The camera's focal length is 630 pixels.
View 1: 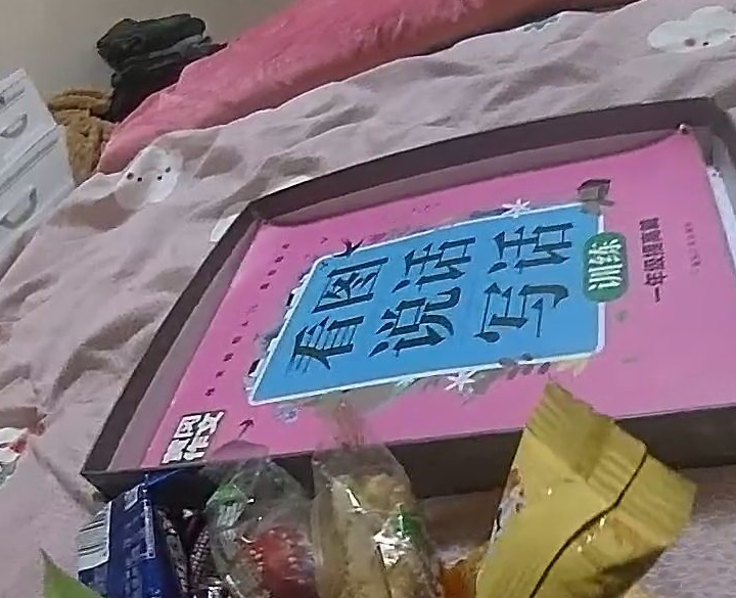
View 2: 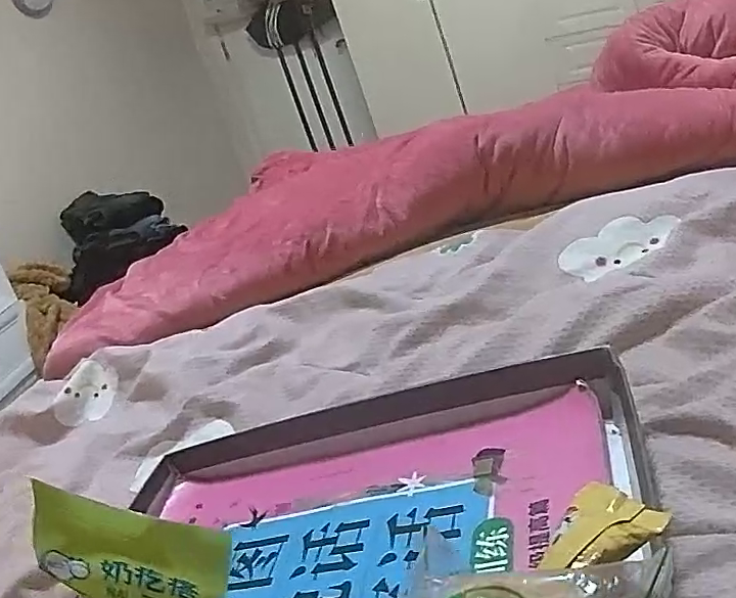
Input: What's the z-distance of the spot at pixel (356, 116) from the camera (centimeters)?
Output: 337.5 cm
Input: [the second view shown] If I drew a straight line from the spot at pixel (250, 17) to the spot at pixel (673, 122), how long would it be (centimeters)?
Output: 312.6 cm
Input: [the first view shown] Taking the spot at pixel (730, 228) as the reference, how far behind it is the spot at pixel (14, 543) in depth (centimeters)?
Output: 6.7 cm
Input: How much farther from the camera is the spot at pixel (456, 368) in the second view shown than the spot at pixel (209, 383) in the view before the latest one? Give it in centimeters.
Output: 6.3 cm
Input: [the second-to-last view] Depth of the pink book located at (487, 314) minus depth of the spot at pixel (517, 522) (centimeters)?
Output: 17.6 cm
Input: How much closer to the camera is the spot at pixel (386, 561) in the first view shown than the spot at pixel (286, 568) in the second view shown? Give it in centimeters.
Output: 15.3 cm
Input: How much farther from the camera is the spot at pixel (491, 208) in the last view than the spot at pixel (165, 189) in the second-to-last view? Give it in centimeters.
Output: 11.1 cm
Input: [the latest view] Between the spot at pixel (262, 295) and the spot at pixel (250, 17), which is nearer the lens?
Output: the spot at pixel (262, 295)
